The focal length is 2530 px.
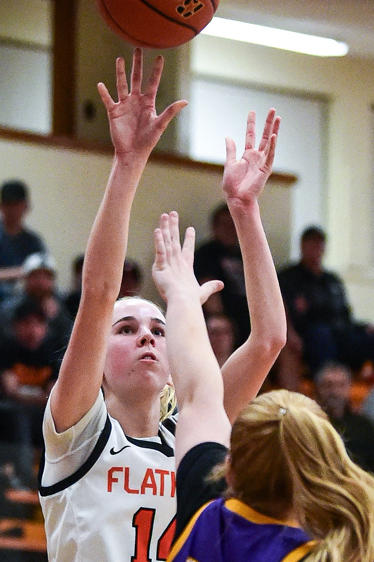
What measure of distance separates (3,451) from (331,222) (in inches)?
481

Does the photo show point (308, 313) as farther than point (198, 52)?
No

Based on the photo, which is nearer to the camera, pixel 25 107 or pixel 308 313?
pixel 308 313

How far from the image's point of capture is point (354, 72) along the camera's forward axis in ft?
84.4

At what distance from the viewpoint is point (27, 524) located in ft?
44.3

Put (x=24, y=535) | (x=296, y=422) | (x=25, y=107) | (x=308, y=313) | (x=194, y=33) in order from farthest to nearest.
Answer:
(x=25, y=107) → (x=308, y=313) → (x=24, y=535) → (x=194, y=33) → (x=296, y=422)

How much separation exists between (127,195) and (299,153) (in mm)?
19919

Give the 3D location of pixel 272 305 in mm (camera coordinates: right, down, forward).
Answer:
(201, 56, 5897)

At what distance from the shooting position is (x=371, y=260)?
25.7 metres

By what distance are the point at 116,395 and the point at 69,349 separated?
607mm

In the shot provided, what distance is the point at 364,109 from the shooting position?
25.8 metres

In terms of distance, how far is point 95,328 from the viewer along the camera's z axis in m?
5.39

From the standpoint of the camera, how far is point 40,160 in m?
18.9

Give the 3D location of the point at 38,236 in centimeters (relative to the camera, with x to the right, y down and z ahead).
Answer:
(-101, -30, 1717)

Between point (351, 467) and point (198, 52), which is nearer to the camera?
point (351, 467)

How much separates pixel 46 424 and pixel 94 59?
1569cm

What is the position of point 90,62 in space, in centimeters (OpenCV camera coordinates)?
(-80, -182, 2108)

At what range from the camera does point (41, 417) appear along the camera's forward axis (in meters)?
13.5

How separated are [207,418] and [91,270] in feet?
2.88

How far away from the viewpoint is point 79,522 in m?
5.58

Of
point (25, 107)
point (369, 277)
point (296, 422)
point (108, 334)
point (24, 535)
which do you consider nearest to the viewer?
point (296, 422)

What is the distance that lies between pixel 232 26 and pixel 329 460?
19.3m

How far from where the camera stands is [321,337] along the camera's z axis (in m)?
18.0
